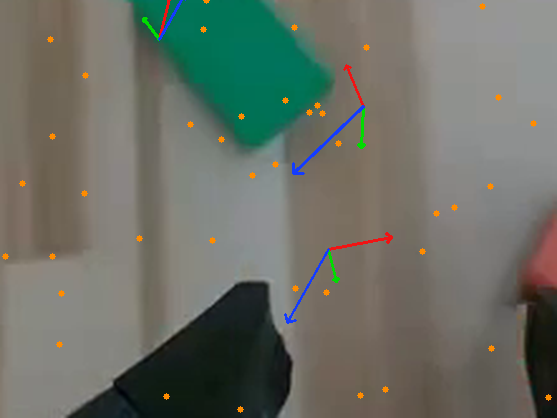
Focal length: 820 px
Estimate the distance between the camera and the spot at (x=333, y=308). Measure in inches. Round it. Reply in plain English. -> The depth of the spot at (x=333, y=308) is 8 inches.
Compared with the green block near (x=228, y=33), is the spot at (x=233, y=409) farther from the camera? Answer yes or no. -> No.
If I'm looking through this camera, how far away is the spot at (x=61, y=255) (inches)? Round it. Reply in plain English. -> The camera sees the spot at (x=61, y=255) at a depth of 9 inches.
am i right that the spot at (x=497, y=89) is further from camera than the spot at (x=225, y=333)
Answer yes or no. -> Yes.
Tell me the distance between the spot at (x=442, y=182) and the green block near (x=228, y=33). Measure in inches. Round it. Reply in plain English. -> Measured point to point, the spot at (x=442, y=182) and the green block near (x=228, y=33) are 3 inches apart.
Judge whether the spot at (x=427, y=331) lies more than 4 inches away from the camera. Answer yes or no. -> Yes.
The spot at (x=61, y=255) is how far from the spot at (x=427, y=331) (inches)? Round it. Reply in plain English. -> The distance separating the spot at (x=427, y=331) and the spot at (x=61, y=255) is roughly 4 inches.
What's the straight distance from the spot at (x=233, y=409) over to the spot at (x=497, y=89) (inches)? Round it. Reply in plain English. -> A straight line from the spot at (x=233, y=409) to the spot at (x=497, y=89) would be 6 inches long.
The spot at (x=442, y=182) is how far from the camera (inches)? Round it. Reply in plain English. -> The depth of the spot at (x=442, y=182) is 8 inches.
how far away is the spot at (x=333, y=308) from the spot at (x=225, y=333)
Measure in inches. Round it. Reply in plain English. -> The real-world distance between the spot at (x=225, y=333) and the spot at (x=333, y=308) is approximately 5 inches.
